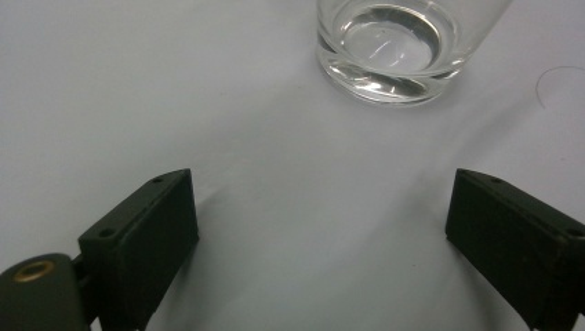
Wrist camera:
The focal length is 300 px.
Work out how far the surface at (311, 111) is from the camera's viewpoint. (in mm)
128 mm
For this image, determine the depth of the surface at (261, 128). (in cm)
12.4 cm
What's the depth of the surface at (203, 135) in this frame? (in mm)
122 mm
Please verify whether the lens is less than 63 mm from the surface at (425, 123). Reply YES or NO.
NO
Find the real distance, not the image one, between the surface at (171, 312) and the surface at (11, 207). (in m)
0.073 m
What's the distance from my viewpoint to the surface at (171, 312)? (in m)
0.093 m
